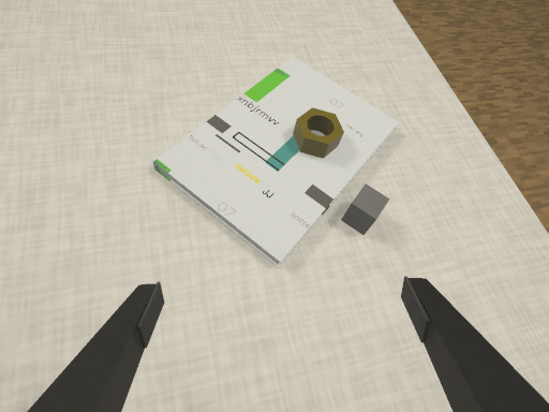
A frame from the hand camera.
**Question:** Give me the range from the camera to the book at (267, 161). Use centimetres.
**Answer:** 32.1cm

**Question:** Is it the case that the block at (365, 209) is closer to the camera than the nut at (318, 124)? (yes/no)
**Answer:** Yes

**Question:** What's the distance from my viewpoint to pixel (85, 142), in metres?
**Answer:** 0.321m

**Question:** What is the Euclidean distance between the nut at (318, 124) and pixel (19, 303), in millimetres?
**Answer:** 277mm

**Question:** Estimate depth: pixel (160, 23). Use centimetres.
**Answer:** 41.7cm

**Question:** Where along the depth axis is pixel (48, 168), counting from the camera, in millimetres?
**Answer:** 302mm

